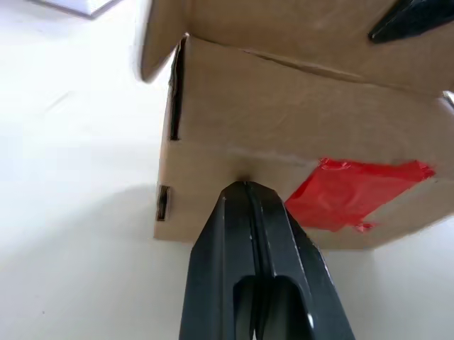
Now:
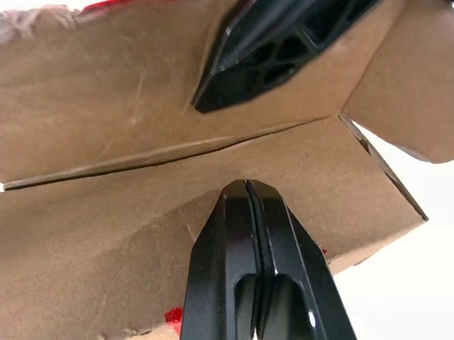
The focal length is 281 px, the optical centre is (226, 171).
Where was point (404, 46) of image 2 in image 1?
out of view
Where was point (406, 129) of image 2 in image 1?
out of view
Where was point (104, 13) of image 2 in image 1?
out of view
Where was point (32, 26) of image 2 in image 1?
out of view
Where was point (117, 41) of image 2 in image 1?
out of view
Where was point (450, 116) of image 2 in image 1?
out of view
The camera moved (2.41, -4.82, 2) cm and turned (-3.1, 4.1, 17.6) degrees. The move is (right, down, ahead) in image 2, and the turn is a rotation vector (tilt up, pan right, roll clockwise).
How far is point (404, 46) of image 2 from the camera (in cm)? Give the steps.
Same point in image 1: out of view, so can't triangulate
Depth ≈ 11.0 cm
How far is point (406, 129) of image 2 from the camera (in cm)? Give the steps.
Same point in image 1: out of view, so can't triangulate
Depth ≈ 12.4 cm
